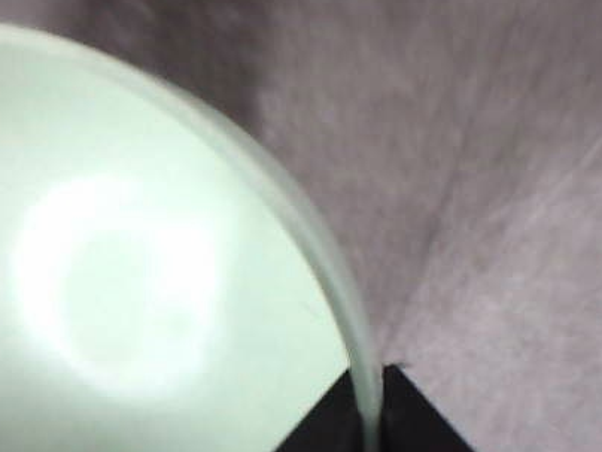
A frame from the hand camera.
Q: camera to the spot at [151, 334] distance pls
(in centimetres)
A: ~15.5 cm
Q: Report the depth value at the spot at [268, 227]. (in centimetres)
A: ~13.4 cm
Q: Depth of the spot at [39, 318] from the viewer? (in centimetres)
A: ~15.4 cm
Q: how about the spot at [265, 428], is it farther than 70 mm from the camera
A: yes
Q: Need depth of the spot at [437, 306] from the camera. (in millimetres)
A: ~196 mm
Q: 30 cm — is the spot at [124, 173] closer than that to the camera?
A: yes
